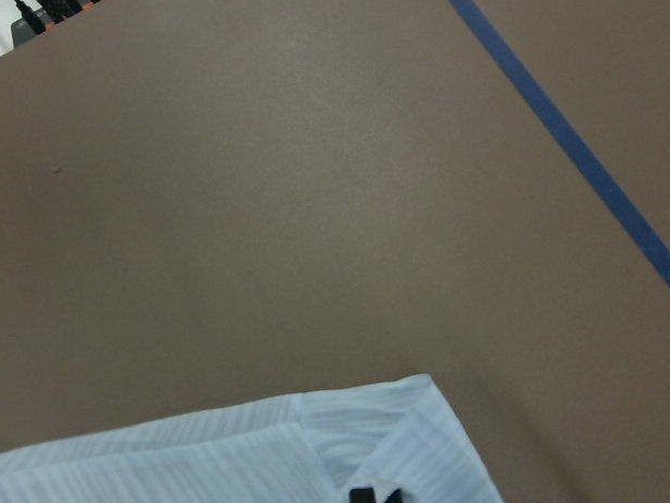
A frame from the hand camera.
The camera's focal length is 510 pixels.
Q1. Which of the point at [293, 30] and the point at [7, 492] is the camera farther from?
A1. the point at [293, 30]

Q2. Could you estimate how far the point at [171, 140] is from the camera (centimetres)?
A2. 24.7 centimeters

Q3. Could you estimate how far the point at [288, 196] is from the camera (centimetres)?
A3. 23.5 centimeters

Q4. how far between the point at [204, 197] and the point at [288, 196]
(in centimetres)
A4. 4.0 centimeters

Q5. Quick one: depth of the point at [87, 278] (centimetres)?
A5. 23.2 centimeters

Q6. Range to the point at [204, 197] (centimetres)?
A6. 23.8 centimeters

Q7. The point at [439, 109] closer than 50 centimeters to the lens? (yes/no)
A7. yes

